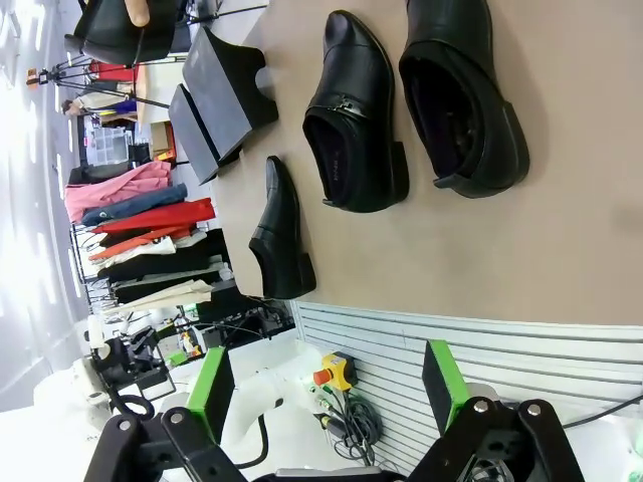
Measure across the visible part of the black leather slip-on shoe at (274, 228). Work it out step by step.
True size ≈ 8.5 cm
Edges: (254, 233), (300, 223)
Size in pixels = √((300 - 254)² + (233 - 223)²) = 47 px
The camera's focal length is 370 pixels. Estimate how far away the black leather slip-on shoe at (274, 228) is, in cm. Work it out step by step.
Depth = focal length · true size / size in pixels = 370 · 8.5 / 47 = 66.9 cm
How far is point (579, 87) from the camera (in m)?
0.23
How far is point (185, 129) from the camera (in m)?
0.90
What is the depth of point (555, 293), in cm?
29.4
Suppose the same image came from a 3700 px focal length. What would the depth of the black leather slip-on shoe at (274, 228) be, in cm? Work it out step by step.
Depth = focal length · true size / size in pixels = 3700 · 8.5 / 47 = 669.1 cm
